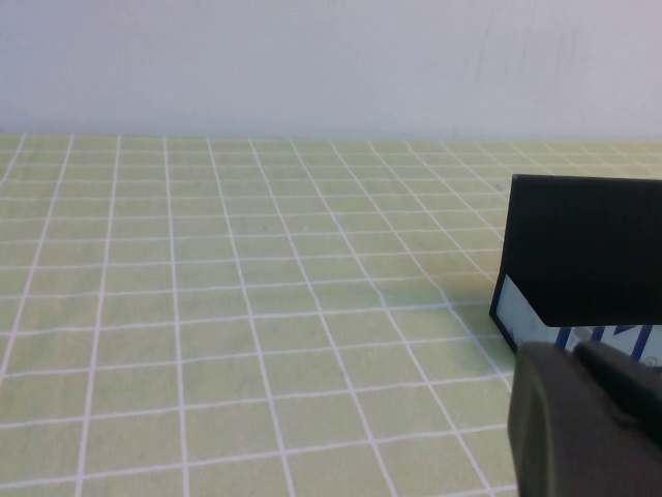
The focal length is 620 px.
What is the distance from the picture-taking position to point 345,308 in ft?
1.46

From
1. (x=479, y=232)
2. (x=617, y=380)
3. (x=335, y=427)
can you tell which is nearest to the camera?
(x=617, y=380)

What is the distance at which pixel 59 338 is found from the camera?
0.38 meters

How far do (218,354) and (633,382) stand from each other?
315 millimetres

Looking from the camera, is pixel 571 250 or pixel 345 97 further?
pixel 345 97

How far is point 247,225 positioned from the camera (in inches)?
21.39

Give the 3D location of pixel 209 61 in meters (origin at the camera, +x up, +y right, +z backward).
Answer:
(0.213, -0.128, -0.685)

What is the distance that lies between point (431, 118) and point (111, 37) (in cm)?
38.0

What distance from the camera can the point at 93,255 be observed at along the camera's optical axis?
472 mm

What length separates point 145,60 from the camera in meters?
0.67

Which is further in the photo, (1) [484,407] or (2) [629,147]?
(2) [629,147]

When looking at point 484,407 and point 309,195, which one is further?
point 309,195

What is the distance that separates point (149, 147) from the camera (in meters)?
0.68

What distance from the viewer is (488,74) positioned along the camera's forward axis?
2.503 ft

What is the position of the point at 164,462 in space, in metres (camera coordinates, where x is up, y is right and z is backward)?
(-0.101, -0.080, -0.310)

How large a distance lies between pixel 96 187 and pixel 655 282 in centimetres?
47.0

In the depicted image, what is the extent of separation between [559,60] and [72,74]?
565 millimetres

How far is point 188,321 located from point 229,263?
0.269 feet

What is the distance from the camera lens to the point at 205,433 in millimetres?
329

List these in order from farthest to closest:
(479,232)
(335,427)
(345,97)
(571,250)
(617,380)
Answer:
(345,97) → (479,232) → (571,250) → (335,427) → (617,380)

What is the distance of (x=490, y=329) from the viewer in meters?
0.44

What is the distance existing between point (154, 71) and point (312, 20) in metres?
0.18

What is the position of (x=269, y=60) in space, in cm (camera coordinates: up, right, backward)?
(21.8, -6.4, -69.8)
